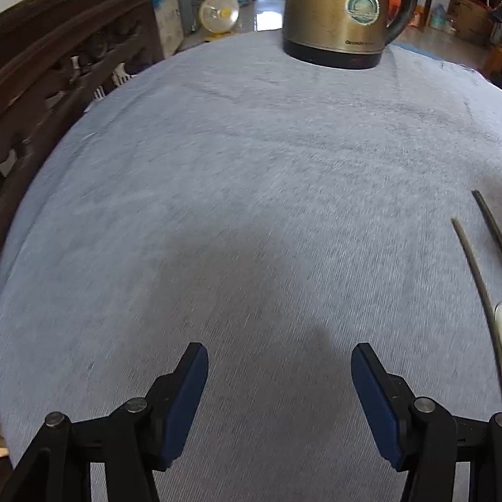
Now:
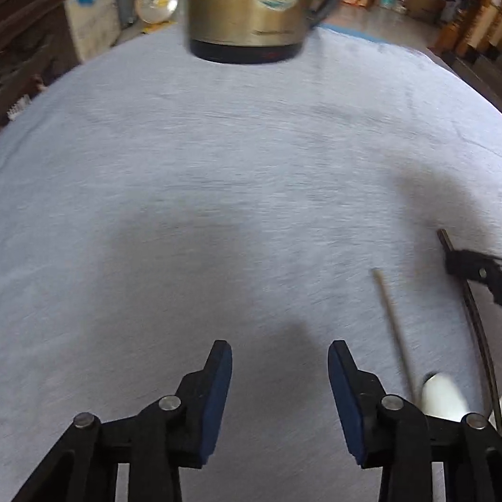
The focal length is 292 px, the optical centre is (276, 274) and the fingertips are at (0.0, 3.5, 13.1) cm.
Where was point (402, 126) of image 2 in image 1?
[463, 126]
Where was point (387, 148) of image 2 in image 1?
[454, 141]
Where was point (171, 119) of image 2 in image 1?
[281, 99]
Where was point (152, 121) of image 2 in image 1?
[265, 98]
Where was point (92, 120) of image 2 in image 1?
[208, 92]
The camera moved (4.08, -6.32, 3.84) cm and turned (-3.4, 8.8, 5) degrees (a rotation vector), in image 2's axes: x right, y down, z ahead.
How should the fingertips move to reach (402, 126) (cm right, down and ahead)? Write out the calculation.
Same point in image 1: (463, 126)
Lens distortion: too large to triangulate
Depth by eye ≈ 24.2 cm
Right of the camera ≈ 12.4 cm
Down from the camera ≈ -14.6 cm
Offset = (right, down, depth) − fingertips = (12.4, -14.6, 24.2) − (0.0, 3.5, 13.1) = (12.4, -18.1, 11.1) cm
If I closed now, would that point be between the fingertips? no
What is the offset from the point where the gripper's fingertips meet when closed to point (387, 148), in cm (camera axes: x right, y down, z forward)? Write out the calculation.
Same point in image 1: (454, 141)
Lens distortion: too large to triangulate
Depth by eye ≈ 22.3 cm
Right of the camera ≈ 9.7 cm
Down from the camera ≈ -10.9 cm
Offset = (right, down, depth) − fingertips = (9.7, -10.9, 22.3) − (0.0, 3.5, 13.1) = (9.7, -14.4, 9.2) cm
If I closed now, would that point be between the fingertips? no
